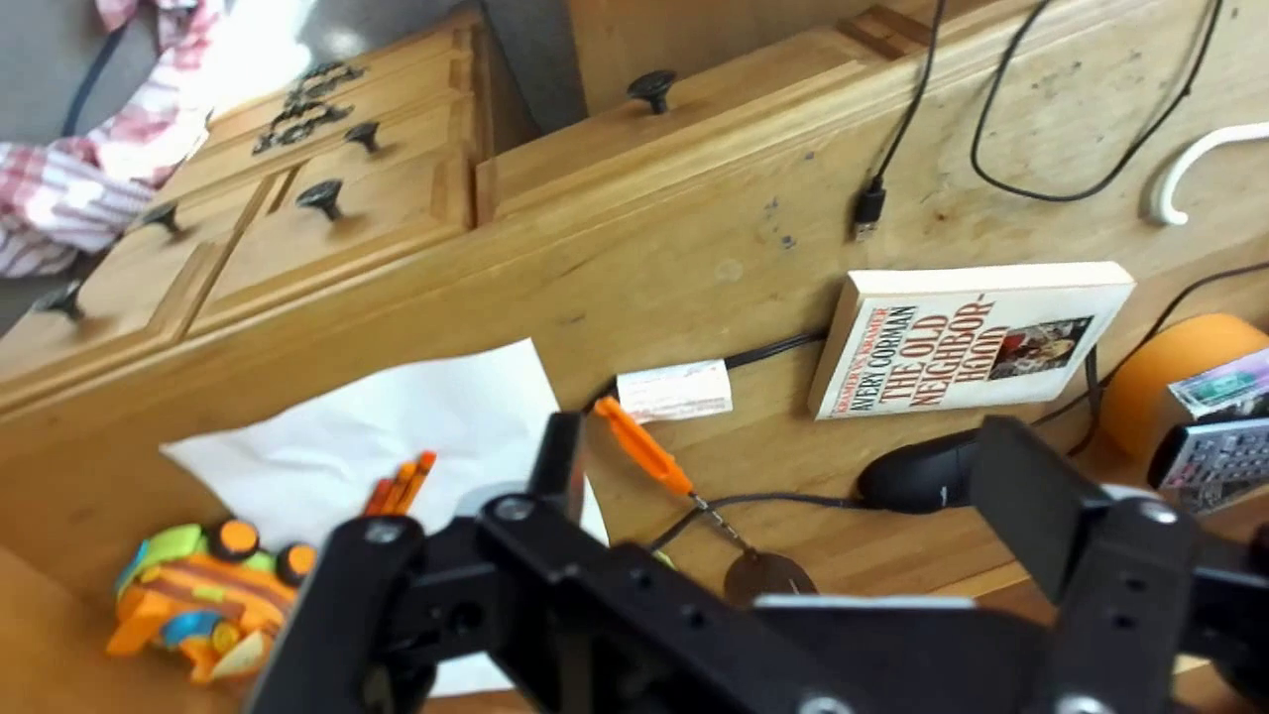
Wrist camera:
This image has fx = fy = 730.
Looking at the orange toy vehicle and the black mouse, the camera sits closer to the orange toy vehicle.
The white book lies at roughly 443 mm from the camera.
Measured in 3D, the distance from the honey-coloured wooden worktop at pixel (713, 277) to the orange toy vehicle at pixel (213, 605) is 362 mm.
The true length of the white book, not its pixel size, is 180 mm.
